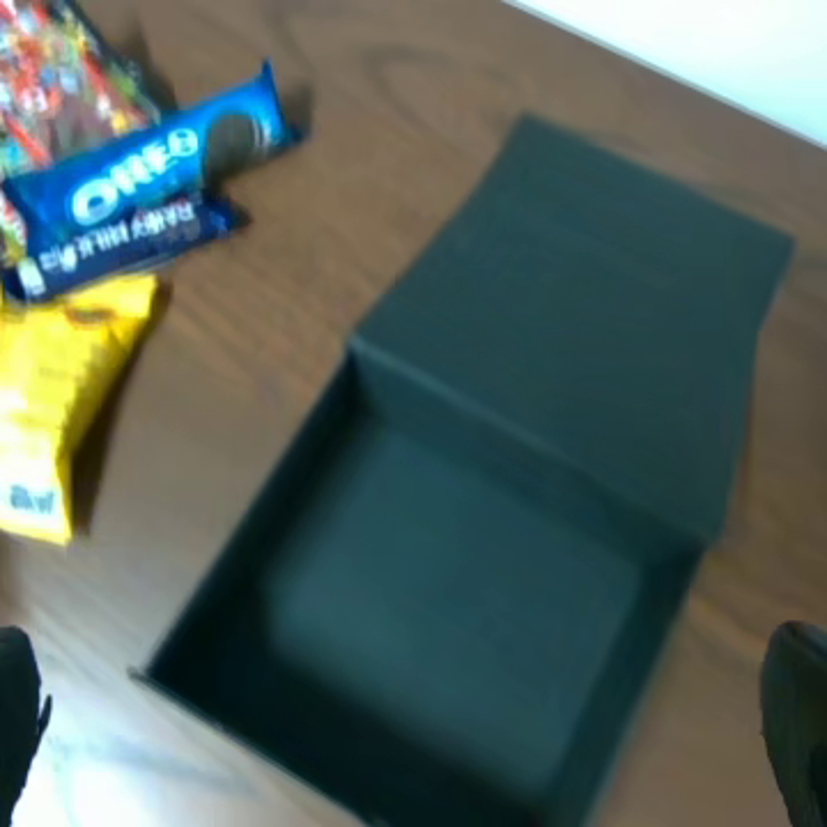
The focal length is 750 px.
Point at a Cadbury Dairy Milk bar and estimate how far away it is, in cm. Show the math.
Pixel: (214, 138)
Endpoints: (23, 219), (278, 105)
Size in the image = √((278 - 23)² + (219 - 105)²) = 279 px
Actual size ≈ 16.7 cm
Depth = focal length · actual size / size in the image = 750 · 16.7 / 279 = 44.9 cm
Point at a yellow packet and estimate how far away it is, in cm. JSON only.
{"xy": [31, 357], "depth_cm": 41.0}
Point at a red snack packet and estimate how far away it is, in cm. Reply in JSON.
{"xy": [24, 95], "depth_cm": 44.4}
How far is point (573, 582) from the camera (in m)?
0.41
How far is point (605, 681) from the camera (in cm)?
39.4
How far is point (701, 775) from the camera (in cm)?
38.4
